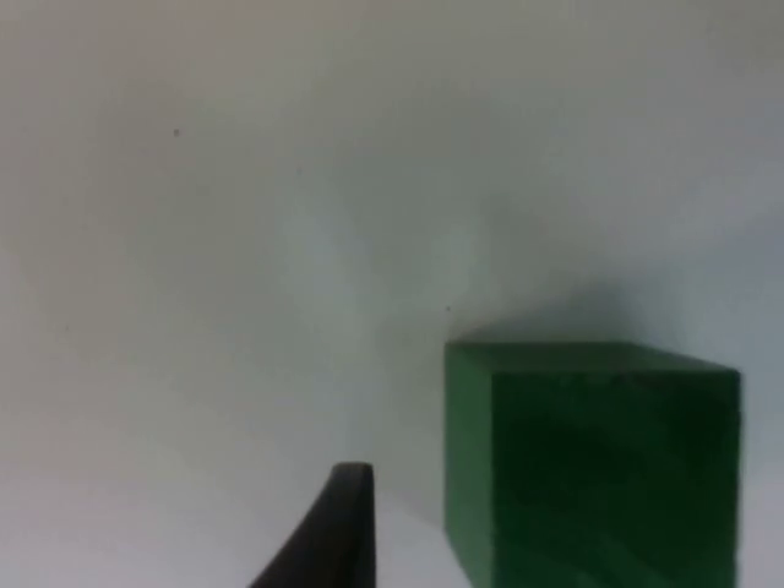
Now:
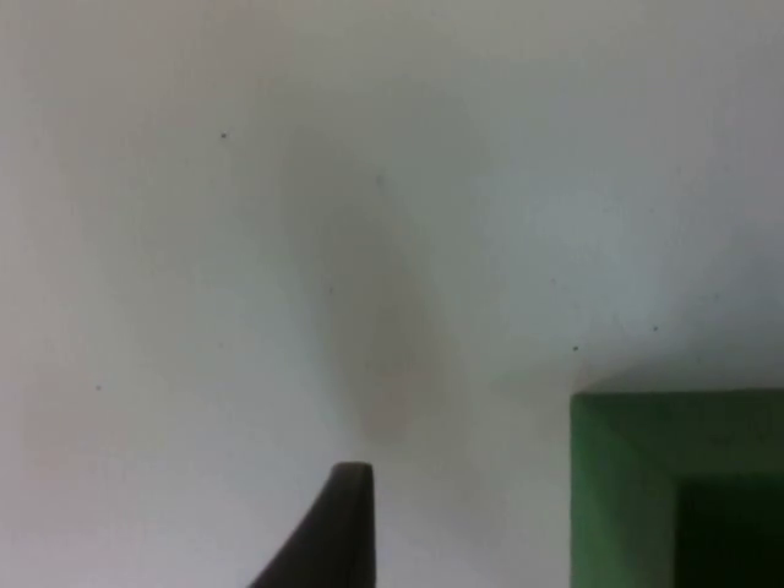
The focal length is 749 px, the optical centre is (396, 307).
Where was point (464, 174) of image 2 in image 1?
[369, 166]
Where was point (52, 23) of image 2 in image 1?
[40, 32]
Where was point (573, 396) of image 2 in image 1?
[446, 344]
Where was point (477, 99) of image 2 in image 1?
[379, 108]
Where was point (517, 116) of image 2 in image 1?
[410, 123]
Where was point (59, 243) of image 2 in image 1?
[38, 208]
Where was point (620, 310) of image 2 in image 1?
[487, 277]
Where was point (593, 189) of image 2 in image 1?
[468, 182]
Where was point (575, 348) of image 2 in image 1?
[452, 305]
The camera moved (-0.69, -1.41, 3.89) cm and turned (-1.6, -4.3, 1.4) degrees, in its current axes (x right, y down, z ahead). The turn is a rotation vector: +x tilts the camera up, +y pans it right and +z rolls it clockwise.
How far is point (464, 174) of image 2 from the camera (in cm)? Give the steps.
Same point in image 1: (369, 166)
Lens distortion: small
Corrected for the turn = (369, 166) rotated by (1.6, 4.3, -1.4) degrees = (422, 144)
Disparity in x = 422 - 464 = -42 px
Pixels from centre = 422 - 396 = 26 px
Depth = (focal length * move right - pixels from centre * move ahead) / disparity = (749 * (-0.69) - 26 * 3.89) / (-42) = (-516.81 - 101.14) / (-42) = -617.95 / (-42) = 14.7 cm
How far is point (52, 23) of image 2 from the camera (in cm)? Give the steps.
Same point in image 1: (40, 32)
Lens distortion: small
Corrected for the turn = (40, 32) rotated by (1.6, 4.3, -1.4) degrees = (97, 25)
Disparity in x = 97 - 52 = 45 px
Pixels from centre = 97 - 396 = -299 px
Depth = (focal length * move right - pixels from centre * move ahead) / disparity = (749 * (-0.69) - (-299) * 3.89) / 45 = (-516.81 - (-1163.11)) / 45 = 646.3 / 45 = 14.4 cm
